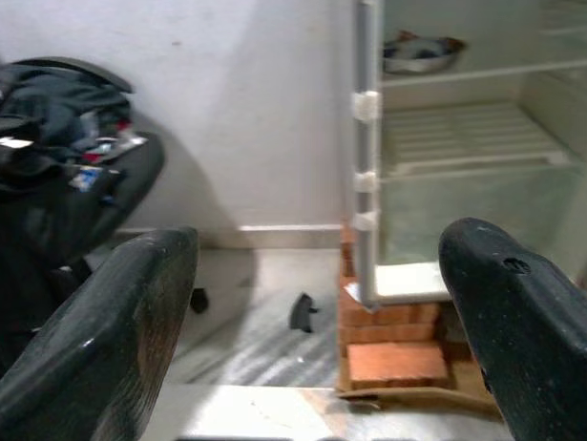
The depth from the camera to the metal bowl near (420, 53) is 0.639 meters.
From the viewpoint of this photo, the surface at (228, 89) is 1.008 meters away.
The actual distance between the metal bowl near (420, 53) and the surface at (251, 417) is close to 0.810 meters.
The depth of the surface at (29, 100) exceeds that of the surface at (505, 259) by 0.727 meters.
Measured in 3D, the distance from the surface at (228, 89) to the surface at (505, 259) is 1.016 meters.
